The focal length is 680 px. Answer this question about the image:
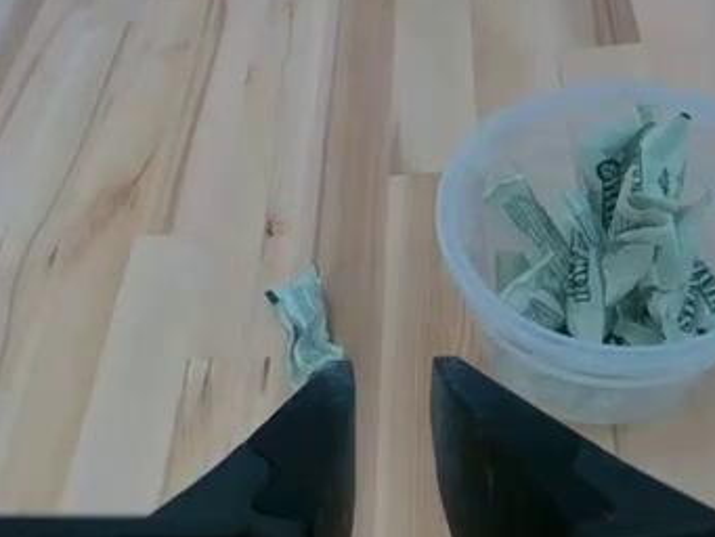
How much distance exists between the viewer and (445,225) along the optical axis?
215mm

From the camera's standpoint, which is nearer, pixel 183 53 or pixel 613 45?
pixel 613 45

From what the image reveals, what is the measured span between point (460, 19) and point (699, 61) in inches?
5.12

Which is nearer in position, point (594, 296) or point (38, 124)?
point (594, 296)

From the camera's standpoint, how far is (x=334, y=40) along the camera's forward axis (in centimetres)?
40.7

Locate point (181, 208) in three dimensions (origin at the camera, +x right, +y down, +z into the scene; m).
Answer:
(-0.092, -0.031, 0.353)

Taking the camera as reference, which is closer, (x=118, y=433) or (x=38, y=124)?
(x=118, y=433)

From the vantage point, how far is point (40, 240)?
359 mm

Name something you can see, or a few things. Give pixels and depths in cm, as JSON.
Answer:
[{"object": "cup", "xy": [625, 244], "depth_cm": 22.0}, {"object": "sachet", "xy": [307, 319], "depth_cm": 29.2}]

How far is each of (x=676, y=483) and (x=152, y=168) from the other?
29.3 cm

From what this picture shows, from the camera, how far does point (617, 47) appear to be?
14.27 inches

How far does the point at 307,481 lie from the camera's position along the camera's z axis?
0.066 m

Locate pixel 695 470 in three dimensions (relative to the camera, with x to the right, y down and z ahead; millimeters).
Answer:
(118, 71, 241)

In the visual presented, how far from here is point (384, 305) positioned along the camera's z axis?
11.82 inches

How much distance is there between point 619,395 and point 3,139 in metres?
0.376

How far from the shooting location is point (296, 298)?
0.299m

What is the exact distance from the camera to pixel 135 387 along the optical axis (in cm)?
29.8

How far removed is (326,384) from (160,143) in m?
0.322
